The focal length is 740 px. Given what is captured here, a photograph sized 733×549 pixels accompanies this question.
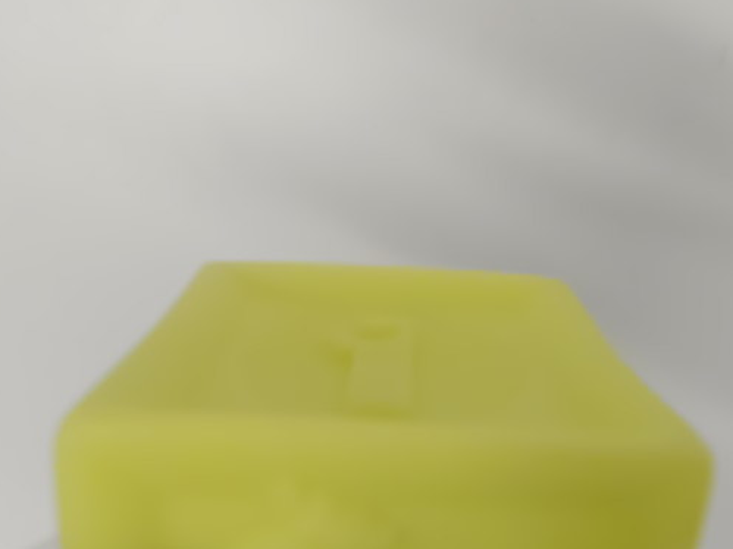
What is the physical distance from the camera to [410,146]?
0.970ft

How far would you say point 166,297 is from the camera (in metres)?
0.31

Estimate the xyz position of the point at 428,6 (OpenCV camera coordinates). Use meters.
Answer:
(0.023, -0.101, 0.283)

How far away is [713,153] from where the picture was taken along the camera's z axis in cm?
29.1

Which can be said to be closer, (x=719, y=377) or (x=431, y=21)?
(x=431, y=21)

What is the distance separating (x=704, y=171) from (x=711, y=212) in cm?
1.7

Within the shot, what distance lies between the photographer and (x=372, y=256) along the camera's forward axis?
1.005 ft

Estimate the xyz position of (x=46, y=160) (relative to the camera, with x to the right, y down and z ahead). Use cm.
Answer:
(-12.8, -4.5, 30.2)

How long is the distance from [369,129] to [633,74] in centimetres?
10.3

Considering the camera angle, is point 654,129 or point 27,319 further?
point 27,319

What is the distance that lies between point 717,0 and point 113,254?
10.02 inches

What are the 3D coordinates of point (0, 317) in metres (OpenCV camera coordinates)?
(-0.155, 0.018, 0.319)

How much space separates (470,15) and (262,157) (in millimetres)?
97

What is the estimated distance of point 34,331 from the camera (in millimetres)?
320

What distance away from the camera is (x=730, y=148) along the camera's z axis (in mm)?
290

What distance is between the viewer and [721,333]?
30.8 cm

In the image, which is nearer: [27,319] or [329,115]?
[329,115]

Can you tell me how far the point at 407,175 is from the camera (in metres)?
0.30

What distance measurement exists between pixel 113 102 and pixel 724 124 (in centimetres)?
23.7

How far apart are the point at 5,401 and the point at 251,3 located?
0.20 meters

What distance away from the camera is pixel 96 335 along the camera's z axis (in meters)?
0.32
